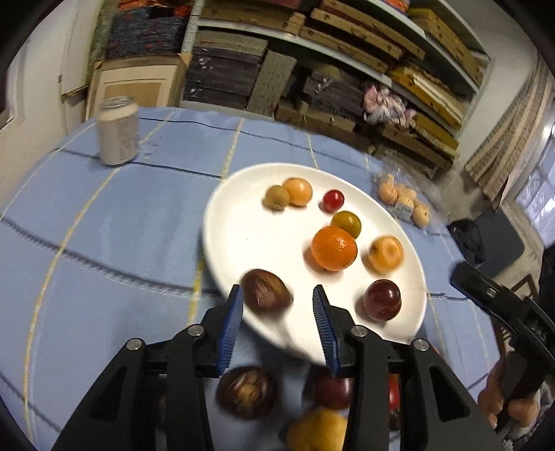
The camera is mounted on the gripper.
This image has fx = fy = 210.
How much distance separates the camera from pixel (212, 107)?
102.3 cm

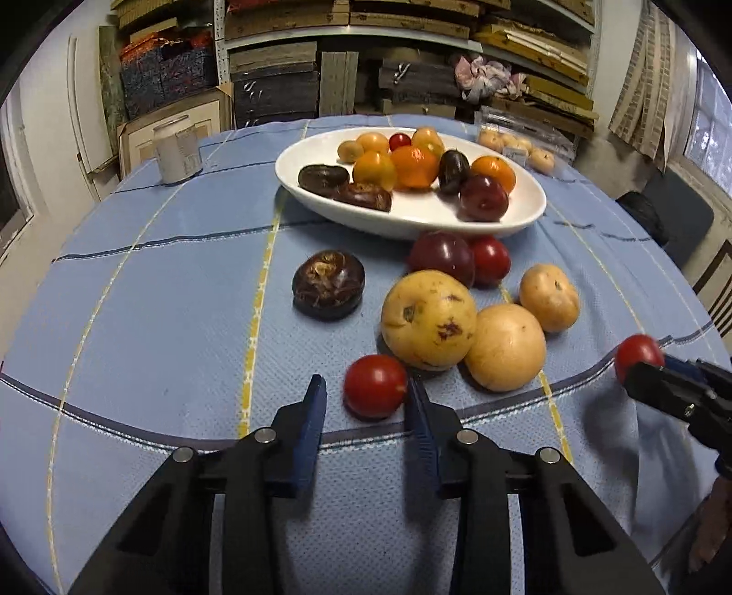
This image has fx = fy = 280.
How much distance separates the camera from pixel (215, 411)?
11.7 cm

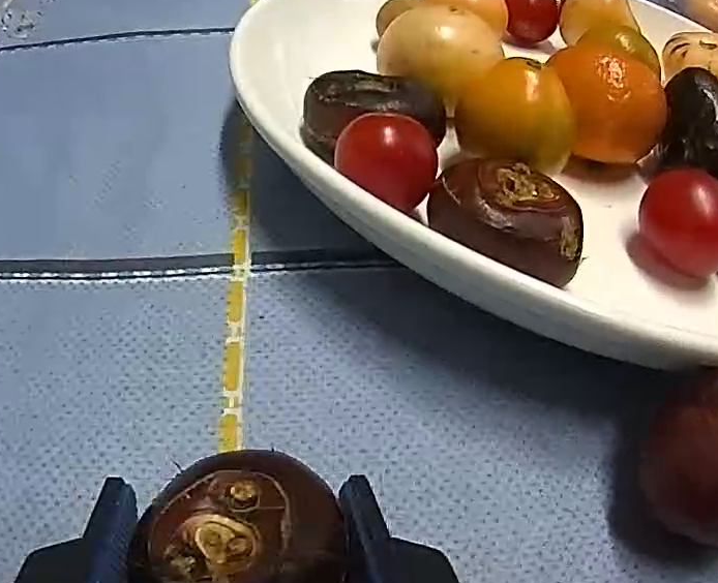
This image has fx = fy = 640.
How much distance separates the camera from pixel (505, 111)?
17.5 cm

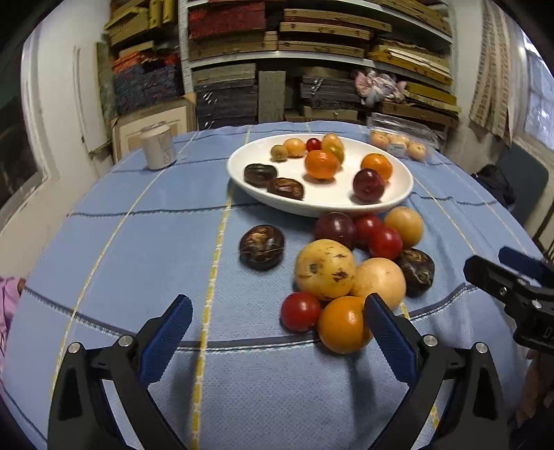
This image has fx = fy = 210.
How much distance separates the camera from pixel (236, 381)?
11.3 cm

